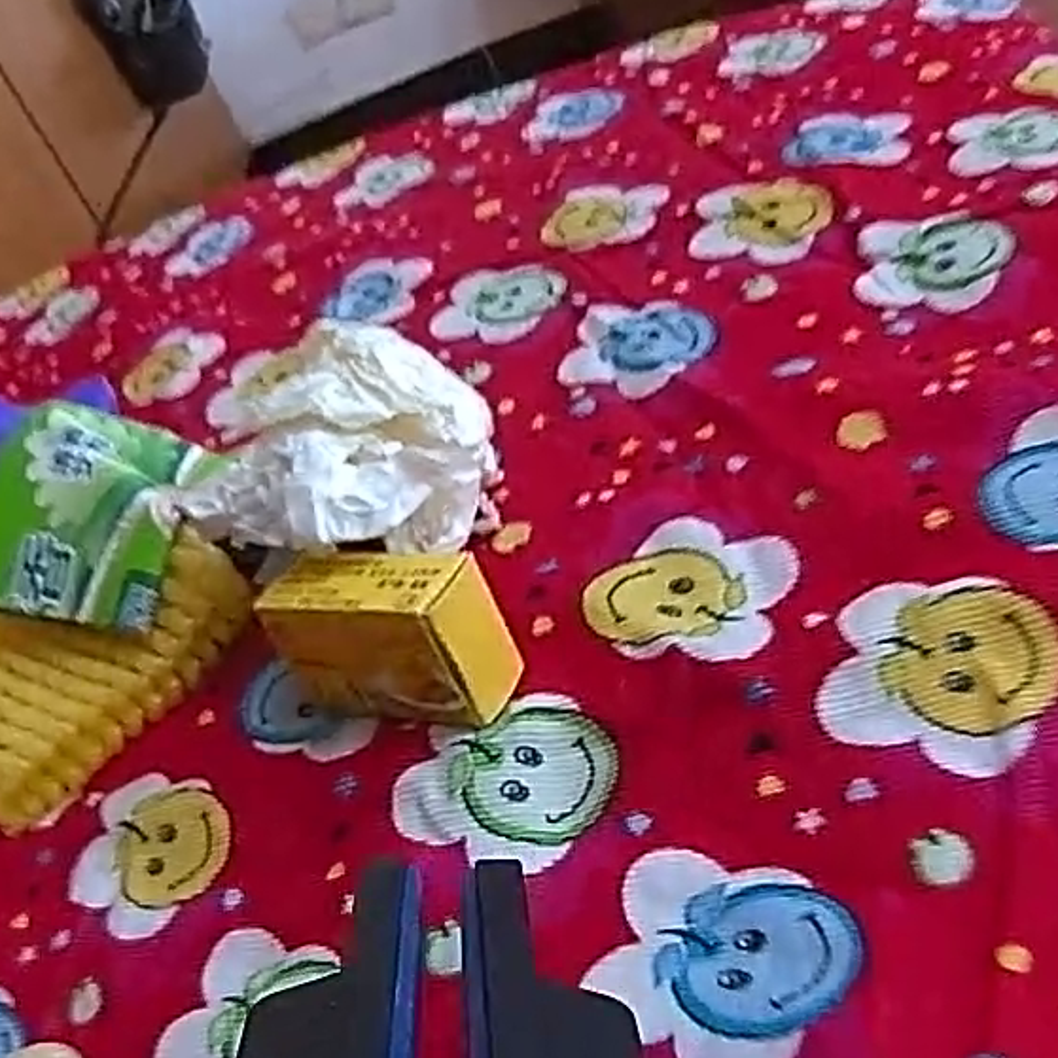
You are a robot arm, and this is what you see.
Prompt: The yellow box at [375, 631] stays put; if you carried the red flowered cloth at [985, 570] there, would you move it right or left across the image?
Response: left

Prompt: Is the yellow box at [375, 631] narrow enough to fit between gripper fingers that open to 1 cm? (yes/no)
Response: no

